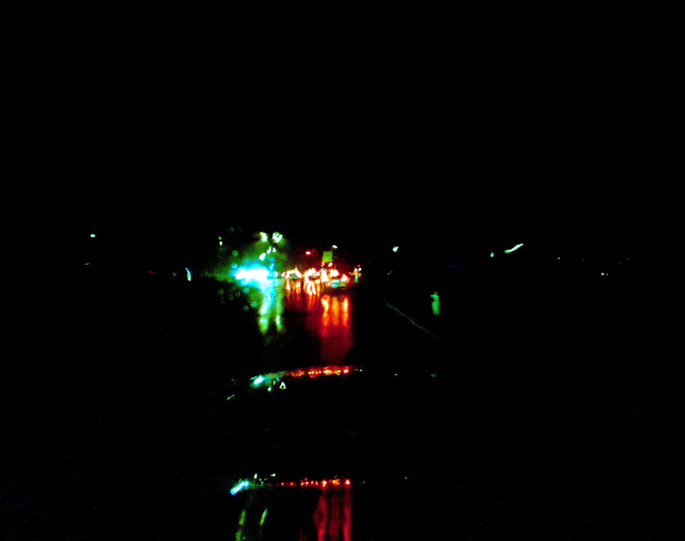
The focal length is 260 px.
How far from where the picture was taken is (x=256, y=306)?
431 inches

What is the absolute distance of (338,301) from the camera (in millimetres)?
16630

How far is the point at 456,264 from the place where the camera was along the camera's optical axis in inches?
513

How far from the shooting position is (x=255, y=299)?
1338cm

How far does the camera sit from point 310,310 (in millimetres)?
9670

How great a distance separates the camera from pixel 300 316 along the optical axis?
847cm

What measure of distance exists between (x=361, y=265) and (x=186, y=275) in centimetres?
4279

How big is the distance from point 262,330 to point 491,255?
8.63m

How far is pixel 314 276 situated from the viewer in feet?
137

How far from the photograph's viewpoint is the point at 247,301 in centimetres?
1270

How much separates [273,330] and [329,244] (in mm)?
61882

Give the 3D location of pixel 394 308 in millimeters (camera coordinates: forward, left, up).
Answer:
(9811, -1820, -1493)

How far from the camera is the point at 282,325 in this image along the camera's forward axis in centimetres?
704

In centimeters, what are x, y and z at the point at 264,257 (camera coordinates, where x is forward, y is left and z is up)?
(6020, 1953, 255)

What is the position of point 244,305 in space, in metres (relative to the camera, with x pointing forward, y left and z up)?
(11.34, 4.54, -1.59)

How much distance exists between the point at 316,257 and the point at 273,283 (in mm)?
13163

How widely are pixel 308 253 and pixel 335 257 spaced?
722cm
